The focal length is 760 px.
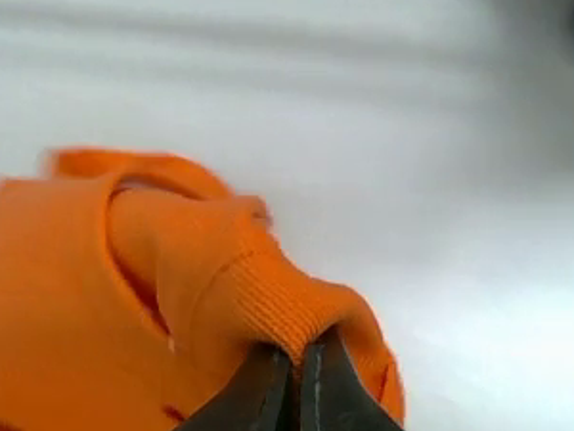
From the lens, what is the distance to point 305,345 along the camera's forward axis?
0.411 feet

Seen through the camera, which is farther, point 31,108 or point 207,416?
point 31,108

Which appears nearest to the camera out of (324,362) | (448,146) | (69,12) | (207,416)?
(207,416)

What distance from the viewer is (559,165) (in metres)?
0.607

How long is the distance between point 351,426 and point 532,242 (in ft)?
1.719

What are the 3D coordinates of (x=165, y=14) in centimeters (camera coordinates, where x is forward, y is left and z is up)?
(72.7, 11.4, 18.9)

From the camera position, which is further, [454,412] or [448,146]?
[448,146]

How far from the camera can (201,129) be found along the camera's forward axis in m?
0.665

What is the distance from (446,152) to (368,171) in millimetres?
67

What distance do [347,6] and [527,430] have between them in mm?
406

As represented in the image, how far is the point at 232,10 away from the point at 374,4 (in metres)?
0.132

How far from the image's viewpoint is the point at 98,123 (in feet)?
2.233

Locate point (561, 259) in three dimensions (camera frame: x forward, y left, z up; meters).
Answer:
(0.571, -0.212, -0.034)

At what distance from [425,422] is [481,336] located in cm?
7.7

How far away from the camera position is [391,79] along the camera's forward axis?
0.663 meters

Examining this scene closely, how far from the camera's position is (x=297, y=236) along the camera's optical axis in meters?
0.609

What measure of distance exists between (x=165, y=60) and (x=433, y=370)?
36.9cm

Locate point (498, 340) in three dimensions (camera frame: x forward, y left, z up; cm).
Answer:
(55.1, -15.7, -9.2)

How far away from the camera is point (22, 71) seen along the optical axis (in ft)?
2.355

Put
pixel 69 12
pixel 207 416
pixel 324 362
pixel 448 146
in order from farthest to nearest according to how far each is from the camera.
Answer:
pixel 69 12
pixel 448 146
pixel 324 362
pixel 207 416

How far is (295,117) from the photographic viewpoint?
658mm

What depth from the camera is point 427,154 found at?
627 millimetres
